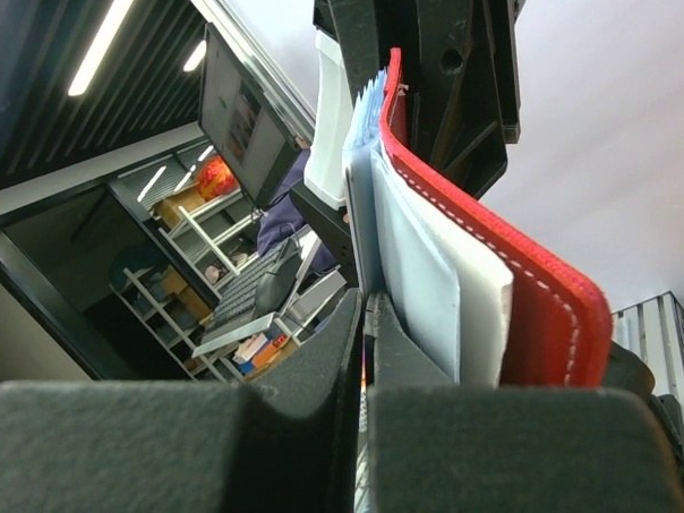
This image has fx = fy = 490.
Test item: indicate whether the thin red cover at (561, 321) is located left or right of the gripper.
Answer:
Easy: right.
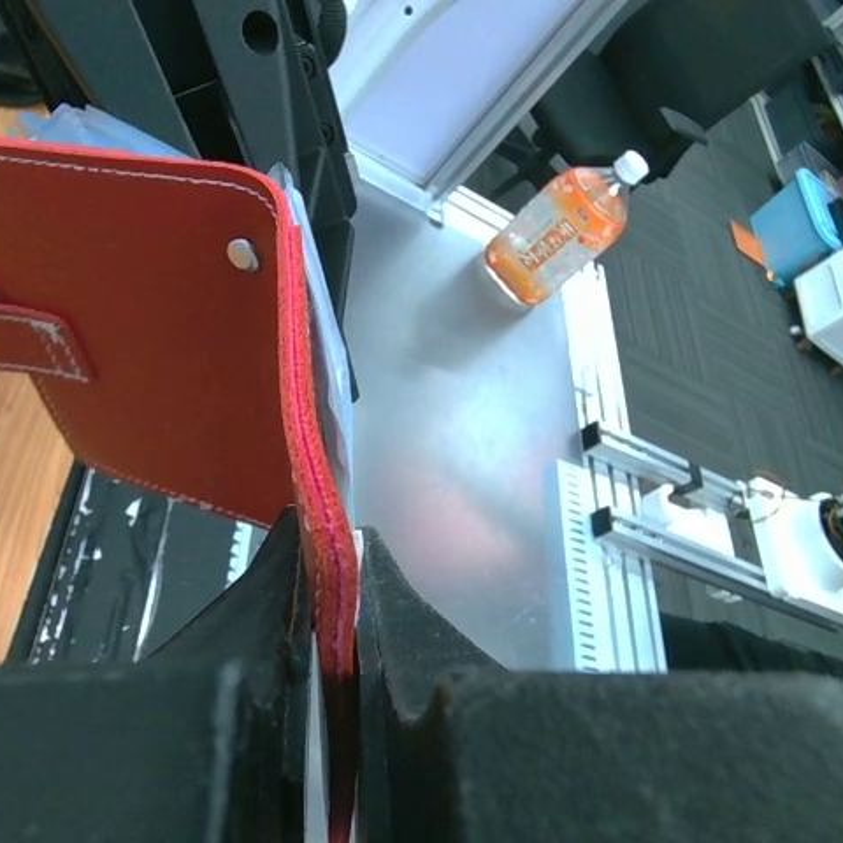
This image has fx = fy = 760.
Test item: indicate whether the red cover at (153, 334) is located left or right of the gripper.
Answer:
Easy: left.
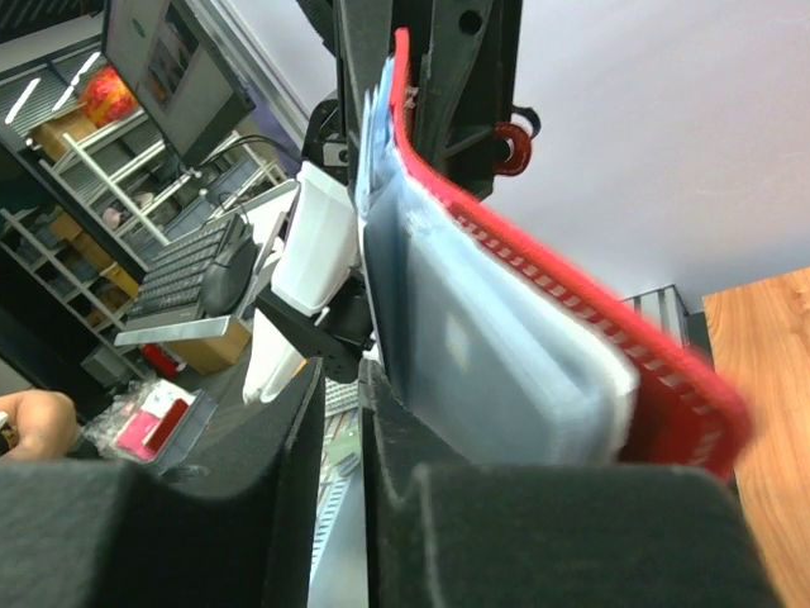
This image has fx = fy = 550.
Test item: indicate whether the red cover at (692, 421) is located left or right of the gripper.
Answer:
Easy: right.
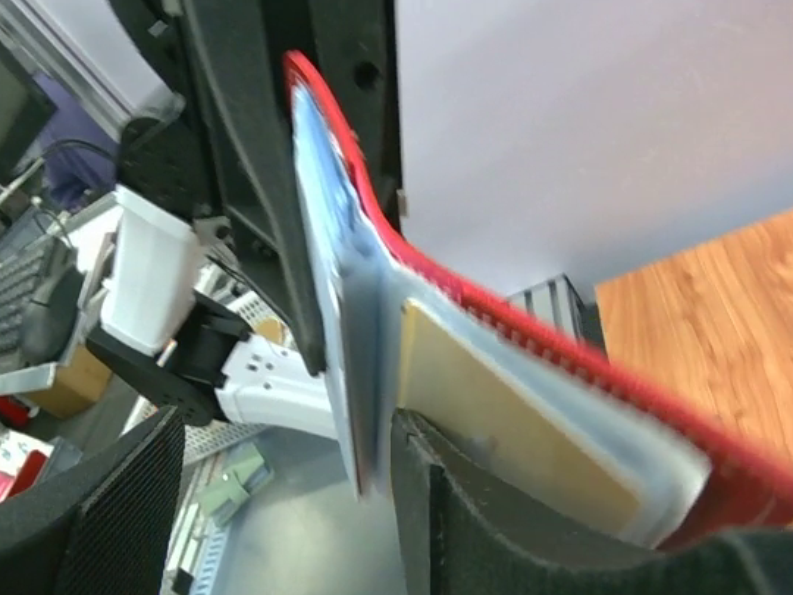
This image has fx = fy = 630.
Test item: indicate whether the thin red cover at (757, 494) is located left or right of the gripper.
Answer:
Easy: right.
